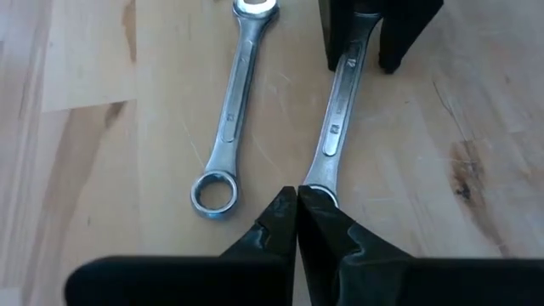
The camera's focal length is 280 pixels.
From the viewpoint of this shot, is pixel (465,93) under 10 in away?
yes
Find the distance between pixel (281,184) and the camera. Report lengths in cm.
about 11.0 cm
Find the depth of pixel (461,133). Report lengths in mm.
about 116 mm
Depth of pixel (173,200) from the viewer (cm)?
about 11.0 cm
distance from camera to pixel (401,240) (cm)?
about 10.3 cm
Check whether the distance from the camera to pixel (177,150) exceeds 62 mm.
yes
